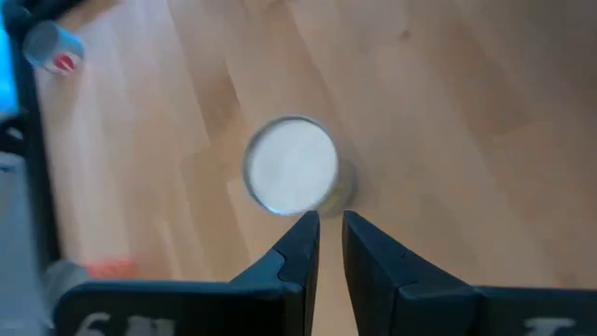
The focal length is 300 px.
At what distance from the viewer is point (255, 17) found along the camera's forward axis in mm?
352

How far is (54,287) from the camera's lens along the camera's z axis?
0.301 metres

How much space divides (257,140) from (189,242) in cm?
17.4

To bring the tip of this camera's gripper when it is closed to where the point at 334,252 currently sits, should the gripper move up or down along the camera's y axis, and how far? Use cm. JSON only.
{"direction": "down", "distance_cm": 5.6}

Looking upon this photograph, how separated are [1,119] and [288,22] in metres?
0.410

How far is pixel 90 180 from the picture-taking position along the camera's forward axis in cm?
38.5

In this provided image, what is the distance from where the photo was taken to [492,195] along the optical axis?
0.813ft

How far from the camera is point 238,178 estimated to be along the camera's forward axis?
1.054ft

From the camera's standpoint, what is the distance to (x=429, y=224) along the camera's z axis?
0.259 metres

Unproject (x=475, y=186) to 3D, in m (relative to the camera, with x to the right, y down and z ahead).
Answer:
(0.147, 0.013, 0.253)

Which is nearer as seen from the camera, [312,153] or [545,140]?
[312,153]

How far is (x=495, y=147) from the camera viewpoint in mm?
253

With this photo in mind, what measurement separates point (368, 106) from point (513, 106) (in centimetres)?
12.2

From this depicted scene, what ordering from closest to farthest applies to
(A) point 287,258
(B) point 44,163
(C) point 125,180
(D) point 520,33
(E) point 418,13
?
(A) point 287,258, (D) point 520,33, (E) point 418,13, (C) point 125,180, (B) point 44,163

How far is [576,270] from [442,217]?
9.8 cm

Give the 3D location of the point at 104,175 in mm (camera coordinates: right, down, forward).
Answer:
(-250, 5, 380)

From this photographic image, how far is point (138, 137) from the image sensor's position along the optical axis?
14.70 inches

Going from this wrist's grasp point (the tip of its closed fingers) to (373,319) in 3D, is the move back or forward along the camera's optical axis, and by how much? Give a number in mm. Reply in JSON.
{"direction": "back", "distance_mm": 38}

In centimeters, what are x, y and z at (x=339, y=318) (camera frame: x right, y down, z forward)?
(3.4, 13.1, 26.8)

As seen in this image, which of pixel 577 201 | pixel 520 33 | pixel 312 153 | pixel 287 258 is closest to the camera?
pixel 287 258

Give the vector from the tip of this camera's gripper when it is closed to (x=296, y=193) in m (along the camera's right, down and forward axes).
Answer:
(-0.013, -0.004, 0.090)

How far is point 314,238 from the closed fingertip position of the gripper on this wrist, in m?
0.030

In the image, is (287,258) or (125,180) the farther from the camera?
(125,180)

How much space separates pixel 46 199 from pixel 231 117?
28.1 centimetres

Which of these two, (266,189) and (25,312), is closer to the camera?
(266,189)

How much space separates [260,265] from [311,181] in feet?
0.442

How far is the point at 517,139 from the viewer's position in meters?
0.249
